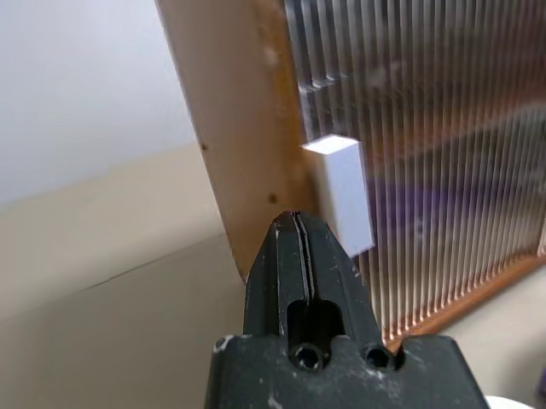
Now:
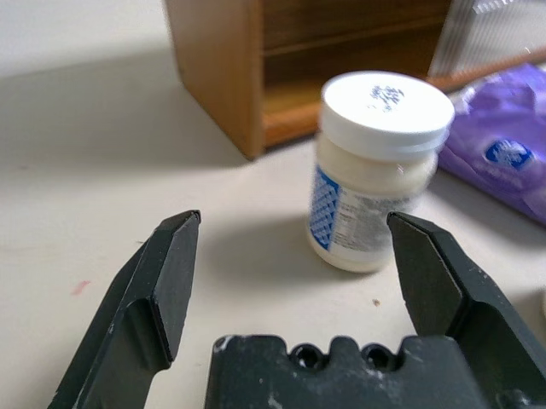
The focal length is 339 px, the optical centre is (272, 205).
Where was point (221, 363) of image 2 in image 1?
on the gripper
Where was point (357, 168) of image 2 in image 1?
out of view
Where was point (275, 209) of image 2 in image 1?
out of view
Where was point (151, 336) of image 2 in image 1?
on the gripper
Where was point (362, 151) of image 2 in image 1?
out of view
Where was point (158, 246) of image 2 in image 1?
on the gripper
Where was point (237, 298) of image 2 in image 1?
out of view
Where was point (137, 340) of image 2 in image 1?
on the gripper
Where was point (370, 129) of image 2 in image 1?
out of view
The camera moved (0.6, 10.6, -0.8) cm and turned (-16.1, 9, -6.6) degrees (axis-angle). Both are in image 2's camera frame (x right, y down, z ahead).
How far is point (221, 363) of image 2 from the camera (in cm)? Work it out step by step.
In image 1: it moves with the camera, so can't triangulate
Depth by eye ≈ 6.0 cm
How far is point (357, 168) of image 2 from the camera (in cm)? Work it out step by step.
In image 1: out of view, so can't triangulate
Depth by eye ≈ 14.1 cm
